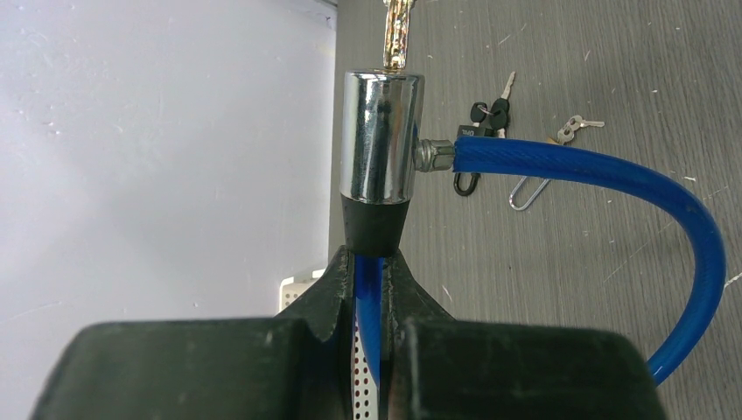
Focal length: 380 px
Input: I'd like the distance from the camera to the silver barrel at [382, 108]. Tell me briefly.
Output: Around 10.4 centimetres.
Input: Whats the length of the silver barrel at [382, 108]
Tell me briefly.
Output: Around 3.8 centimetres, longest side.
Input: Width of the silver barrel at [382, 108] please. Tell me briefly.
Output: Around 2.2 centimetres across.
